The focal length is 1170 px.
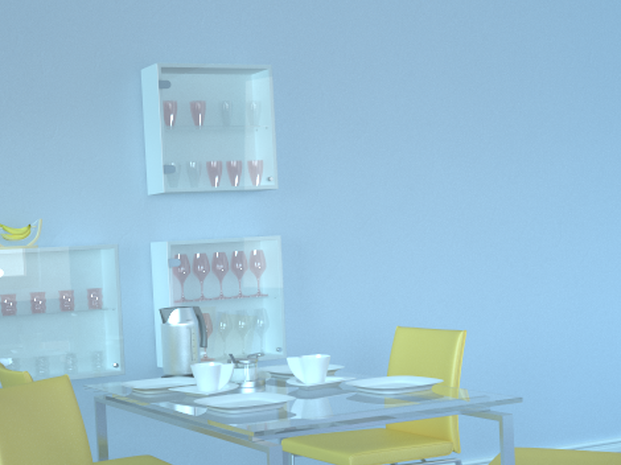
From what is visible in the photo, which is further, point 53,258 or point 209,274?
point 209,274

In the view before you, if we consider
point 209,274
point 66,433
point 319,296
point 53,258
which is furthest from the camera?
point 319,296

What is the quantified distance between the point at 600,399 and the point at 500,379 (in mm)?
554

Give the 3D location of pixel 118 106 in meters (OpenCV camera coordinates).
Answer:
(-0.68, -0.45, 4.15)

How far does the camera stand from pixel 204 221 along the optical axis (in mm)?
4306

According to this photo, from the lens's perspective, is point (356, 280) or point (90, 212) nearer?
point (90, 212)

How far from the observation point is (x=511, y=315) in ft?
16.4

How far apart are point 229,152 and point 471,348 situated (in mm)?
1401

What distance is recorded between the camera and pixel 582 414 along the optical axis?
5.16 meters

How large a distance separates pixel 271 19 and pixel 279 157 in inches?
20.6

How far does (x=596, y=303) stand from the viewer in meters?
5.22

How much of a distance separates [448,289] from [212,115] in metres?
1.30

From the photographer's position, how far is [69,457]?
273cm

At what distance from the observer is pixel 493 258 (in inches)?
195

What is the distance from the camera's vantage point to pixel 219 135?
4172mm

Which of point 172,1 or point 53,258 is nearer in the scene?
point 53,258

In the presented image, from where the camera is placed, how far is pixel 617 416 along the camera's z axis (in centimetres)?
526

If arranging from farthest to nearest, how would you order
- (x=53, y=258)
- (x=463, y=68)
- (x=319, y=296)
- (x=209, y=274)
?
(x=463, y=68)
(x=319, y=296)
(x=209, y=274)
(x=53, y=258)

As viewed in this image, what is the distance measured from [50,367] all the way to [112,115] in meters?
0.93

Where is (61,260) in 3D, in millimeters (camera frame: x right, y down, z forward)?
(-833, 94, 3867)

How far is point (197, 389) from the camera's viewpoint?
10.5 feet

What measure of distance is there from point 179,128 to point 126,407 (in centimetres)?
117

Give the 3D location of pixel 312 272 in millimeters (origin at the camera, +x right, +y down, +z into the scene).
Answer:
(6, 156, 4524)
